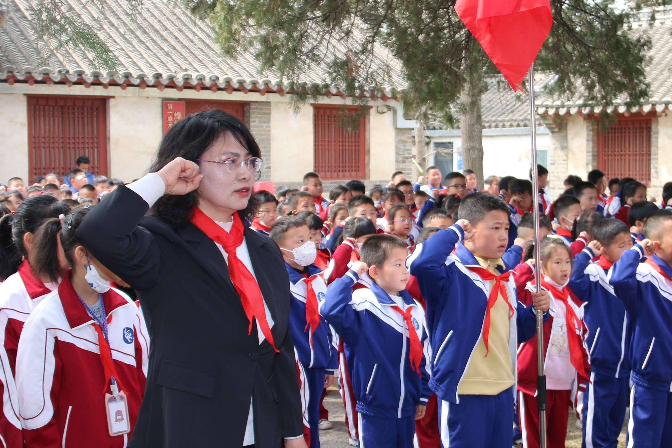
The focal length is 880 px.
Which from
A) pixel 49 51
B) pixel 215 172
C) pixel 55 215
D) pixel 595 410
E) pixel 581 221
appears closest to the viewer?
pixel 215 172

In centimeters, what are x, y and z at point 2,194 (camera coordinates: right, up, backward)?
(-260, 22, -714)

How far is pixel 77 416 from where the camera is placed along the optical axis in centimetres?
317

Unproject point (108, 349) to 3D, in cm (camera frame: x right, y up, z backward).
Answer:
(-83, -46, -328)

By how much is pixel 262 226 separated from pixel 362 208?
0.89 metres

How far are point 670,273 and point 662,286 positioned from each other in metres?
0.13

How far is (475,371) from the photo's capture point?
12.2 feet

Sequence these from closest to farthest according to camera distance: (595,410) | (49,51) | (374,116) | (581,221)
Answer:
1. (595,410)
2. (581,221)
3. (49,51)
4. (374,116)

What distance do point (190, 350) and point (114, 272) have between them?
0.93 ft

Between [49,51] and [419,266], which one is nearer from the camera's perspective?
[419,266]

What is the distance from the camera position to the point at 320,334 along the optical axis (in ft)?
16.8

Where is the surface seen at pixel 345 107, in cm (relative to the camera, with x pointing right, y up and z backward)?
(10, 114, -875)

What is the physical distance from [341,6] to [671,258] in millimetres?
3145

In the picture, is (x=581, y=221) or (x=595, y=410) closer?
(x=595, y=410)

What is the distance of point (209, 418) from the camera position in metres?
2.24

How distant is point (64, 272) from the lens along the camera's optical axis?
130 inches

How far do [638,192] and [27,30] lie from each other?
31.3 feet

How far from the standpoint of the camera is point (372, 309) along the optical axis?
4307mm

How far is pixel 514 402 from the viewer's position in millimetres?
3841

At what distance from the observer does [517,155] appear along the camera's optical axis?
24.2 metres

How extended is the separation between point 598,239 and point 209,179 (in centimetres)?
339

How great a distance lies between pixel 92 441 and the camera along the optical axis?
124 inches

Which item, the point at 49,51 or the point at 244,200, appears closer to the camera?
the point at 244,200
